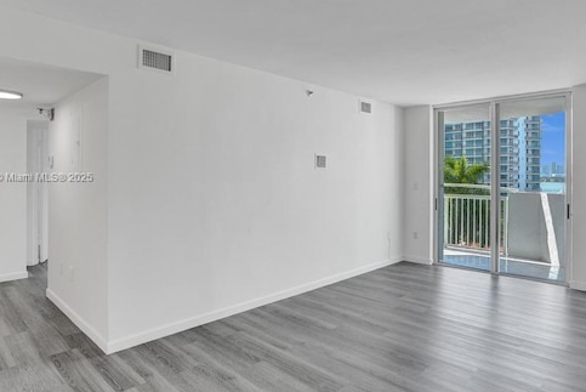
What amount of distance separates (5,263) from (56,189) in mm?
1827

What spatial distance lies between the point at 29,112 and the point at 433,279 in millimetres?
5520

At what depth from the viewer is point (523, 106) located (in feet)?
16.8

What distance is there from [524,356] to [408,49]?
2.64 m

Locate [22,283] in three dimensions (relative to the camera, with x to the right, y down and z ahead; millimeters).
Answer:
(-3411, 1097, 5357)

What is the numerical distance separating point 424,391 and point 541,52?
2956mm

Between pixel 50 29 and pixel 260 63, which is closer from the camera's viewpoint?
pixel 50 29

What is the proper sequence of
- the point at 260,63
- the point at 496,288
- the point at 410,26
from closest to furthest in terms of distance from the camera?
the point at 410,26 < the point at 260,63 < the point at 496,288

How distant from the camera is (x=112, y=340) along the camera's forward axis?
326 cm

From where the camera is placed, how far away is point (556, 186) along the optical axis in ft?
15.9

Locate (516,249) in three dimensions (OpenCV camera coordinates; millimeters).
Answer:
(3235, 771, 5523)

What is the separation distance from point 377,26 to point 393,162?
3.51 metres

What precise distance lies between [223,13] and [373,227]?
390cm

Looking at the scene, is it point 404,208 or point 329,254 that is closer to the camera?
point 329,254

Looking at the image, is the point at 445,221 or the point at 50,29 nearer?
the point at 50,29

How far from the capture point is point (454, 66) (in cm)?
375

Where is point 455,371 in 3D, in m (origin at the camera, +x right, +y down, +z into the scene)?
(1.15, 1.24, 2.76)

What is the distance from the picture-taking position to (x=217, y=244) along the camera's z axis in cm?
390

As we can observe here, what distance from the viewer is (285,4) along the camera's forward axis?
252 cm

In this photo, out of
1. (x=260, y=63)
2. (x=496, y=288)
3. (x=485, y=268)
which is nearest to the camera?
(x=260, y=63)

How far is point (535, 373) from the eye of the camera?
270cm

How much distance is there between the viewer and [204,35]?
10.3 ft

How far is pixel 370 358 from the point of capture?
301 centimetres
